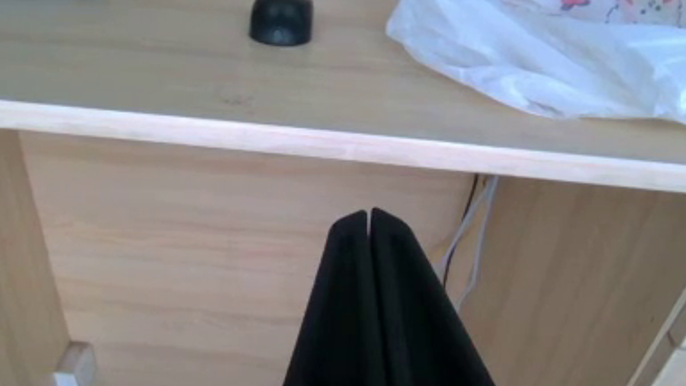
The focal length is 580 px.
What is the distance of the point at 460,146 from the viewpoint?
353 mm

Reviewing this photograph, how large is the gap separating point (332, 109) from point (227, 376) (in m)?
0.938

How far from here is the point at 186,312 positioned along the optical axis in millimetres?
1072

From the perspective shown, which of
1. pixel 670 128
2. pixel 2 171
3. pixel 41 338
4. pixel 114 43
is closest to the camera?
pixel 670 128

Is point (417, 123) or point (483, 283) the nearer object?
point (417, 123)

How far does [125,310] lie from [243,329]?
0.749 feet

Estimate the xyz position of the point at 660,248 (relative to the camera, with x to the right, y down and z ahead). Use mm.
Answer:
(250, 44, 457)

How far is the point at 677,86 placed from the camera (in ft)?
1.141

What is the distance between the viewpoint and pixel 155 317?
108.3cm

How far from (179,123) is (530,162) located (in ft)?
0.703

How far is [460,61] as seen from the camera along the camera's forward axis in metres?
0.430

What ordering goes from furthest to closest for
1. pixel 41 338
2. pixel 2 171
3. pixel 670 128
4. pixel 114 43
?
1. pixel 41 338
2. pixel 2 171
3. pixel 114 43
4. pixel 670 128

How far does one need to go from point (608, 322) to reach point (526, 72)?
260 mm

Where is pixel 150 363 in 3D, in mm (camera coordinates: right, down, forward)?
(-405, 359, 1159)

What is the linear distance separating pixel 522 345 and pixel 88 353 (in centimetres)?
85.7

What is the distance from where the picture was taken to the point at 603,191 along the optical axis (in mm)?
556

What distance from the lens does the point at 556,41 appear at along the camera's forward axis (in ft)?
1.227

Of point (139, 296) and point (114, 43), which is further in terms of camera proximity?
point (139, 296)

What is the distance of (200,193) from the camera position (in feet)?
3.041

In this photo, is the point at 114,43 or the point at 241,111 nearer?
the point at 241,111

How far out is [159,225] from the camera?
0.963 meters

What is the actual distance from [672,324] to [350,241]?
42.4 centimetres

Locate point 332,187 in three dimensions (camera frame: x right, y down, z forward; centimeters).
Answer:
(-1.9, -0.5, 91.5)
